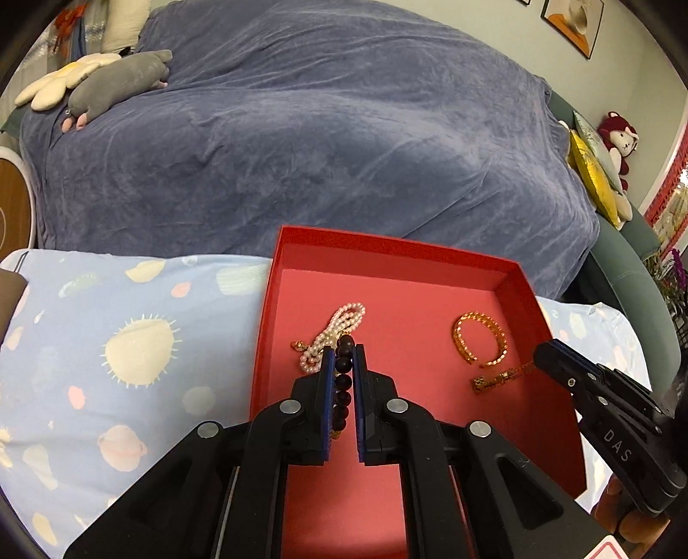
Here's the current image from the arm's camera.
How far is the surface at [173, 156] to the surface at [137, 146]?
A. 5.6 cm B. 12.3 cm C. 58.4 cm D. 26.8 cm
B
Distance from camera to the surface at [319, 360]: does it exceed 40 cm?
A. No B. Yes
A
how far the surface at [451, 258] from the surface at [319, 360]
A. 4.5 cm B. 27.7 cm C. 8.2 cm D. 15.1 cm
D
